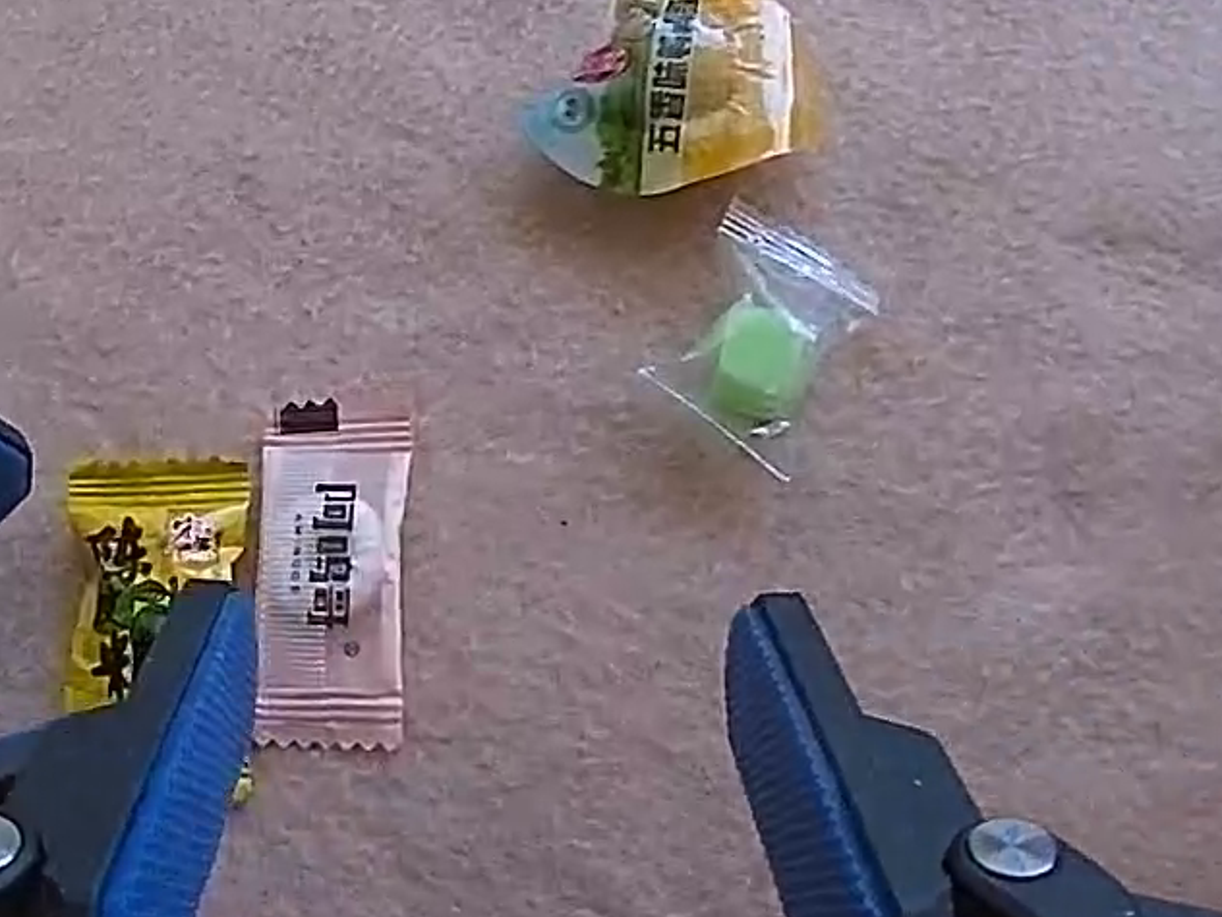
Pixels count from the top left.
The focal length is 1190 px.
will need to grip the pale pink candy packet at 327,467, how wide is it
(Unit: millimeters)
19 millimeters.

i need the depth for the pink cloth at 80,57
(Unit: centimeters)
21.9 centimeters.

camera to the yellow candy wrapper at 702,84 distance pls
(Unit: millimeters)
171 millimeters.

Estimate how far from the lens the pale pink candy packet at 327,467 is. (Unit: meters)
0.164 meters.

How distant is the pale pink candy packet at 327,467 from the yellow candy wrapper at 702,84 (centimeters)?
7.7 centimeters.

